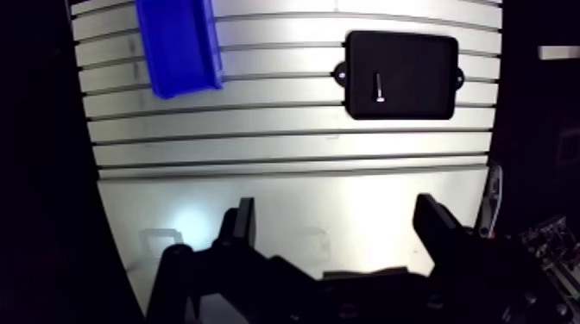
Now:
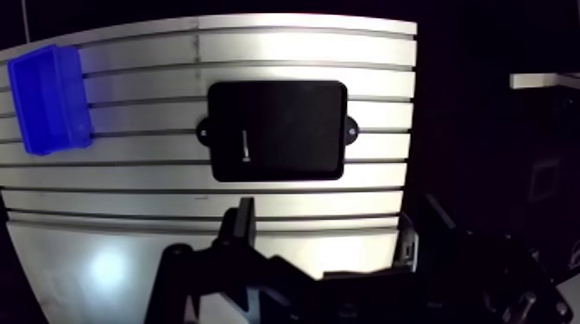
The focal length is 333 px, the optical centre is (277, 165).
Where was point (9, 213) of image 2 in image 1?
[101, 171]
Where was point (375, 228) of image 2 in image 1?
[471, 164]
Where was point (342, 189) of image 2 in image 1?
[448, 129]
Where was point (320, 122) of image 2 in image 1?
[435, 70]
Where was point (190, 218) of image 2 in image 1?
[317, 158]
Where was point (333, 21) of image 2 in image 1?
out of view
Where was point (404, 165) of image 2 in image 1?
[493, 109]
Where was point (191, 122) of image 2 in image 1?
[329, 66]
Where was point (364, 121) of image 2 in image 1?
[466, 72]
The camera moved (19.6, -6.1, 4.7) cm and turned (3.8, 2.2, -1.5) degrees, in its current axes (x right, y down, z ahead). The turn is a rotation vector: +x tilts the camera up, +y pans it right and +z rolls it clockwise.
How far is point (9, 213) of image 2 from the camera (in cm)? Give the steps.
Same point in image 1: (101, 171)
Lens distortion: too large to triangulate
Estimated depth ≈ 53.2 cm
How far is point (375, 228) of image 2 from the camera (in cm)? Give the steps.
Same point in image 1: (471, 164)
Lens distortion: too large to triangulate
Estimated depth ≈ 55.7 cm
